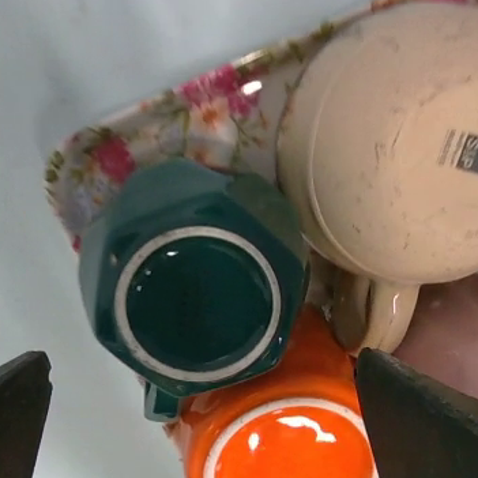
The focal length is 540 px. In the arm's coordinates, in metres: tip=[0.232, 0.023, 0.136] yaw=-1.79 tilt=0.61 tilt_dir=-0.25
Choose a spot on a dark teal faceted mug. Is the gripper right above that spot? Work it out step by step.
Dark teal faceted mug: pixel (195, 256)
Spot straight below the gripper: (201, 353)
Offset right in the picture ≈ -0.001 m
Offset up in the picture ≈ 0.029 m
Picture right, in the arm's axes = (cos(yaw), sin(yaw)) = (cos(-1.79), sin(-1.79)) = (-0.217, -0.976)
Picture up, in the arm's axes = (-sin(yaw), cos(yaw)) = (0.976, -0.217)
Move = offset right × picture right + offset up × picture up = -0.001 × (-0.217, -0.976) + 0.029 × (0.976, -0.217) = (0.029, -0.005) m
Target = tip + move = (0.232, 0.023) + (0.029, -0.005) = (0.261, 0.018) m
Length of the move = √(0.029² + (-0.005)²) = 0.029 m
Lined up (within 0.02 m)? 0.029 ≥ 0.02, so no
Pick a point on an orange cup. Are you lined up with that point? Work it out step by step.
Orange cup: pixel (274, 447)
Spot straight below the gripper: (201, 353)
Offset right in the picture ≈ 0.026 m
Offset up in the picture ≈ -0.048 m
Picture right, in the arm's axes = (cos(yaw), sin(yaw)) = (cos(-1.79), sin(-1.79)) = (-0.217, -0.976)
Picture up, in the arm's axes = (-sin(yaw), cos(yaw)) = (0.976, -0.217)
Move = offset right × picture right + offset up × picture up = 0.026 × (-0.217, -0.976) + (-0.048) × (0.976, -0.217) = (-0.052, -0.015) m
Target = tip + move = (0.232, 0.023) + (-0.052, -0.015) = (0.180, 0.008) m
Length of the move = √((-0.052)² + (-0.015)²) = 0.054 m
Lined up (within 0.02 m)? 0.054 ≥ 0.02, so no
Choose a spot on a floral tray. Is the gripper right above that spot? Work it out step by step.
Floral tray: pixel (217, 120)
Spot straight below the gripper: (201, 353)
Offset right in the picture ≈ 0.008 m
Offset up in the picture ≈ 0.070 m
Picture right, in the arm's axes = (cos(yaw), sin(yaw)) = (cos(-1.79), sin(-1.79)) = (-0.217, -0.976)
Picture up, in the arm's axes = (-sin(yaw), cos(yaw)) = (0.976, -0.217)
Move = offset right × picture right + offset up × picture up = 0.008 × (-0.217, -0.976) + 0.070 × (0.976, -0.217) = (0.067, -0.023) m
Target = tip + move = (0.232, 0.023) + (0.067, -0.023) = (0.299, 0.000) m
Length of the move = √(0.067² + (-0.023)²) = 0.071 m
Lined up (within 0.02 m)? 0.071 ≥ 0.02, so no
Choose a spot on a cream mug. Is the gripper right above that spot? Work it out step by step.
Cream mug: pixel (422, 155)
Spot straight below the gripper: (201, 353)
Offset right in the picture ≈ 0.068 m
Offset up in the picture ≈ 0.055 m
Picture right, in the arm's axes = (cos(yaw), sin(yaw)) = (cos(-1.79), sin(-1.79)) = (-0.217, -0.976)
Picture up, in the arm's axes = (-sin(yaw), cos(yaw)) = (0.976, -0.217)
Move = offset right × picture right + offset up × picture up = 0.068 × (-0.217, -0.976) + 0.055 × (0.976, -0.217) = (0.039, -0.078) m
Target = tip + move = (0.232, 0.023) + (0.039, -0.078) = (0.271, -0.055) m
Length of the move = √(0.039² + (-0.078)²) = 0.087 m
Lined up (within 0.02 m)? 0.087 ≥ 0.02, so no
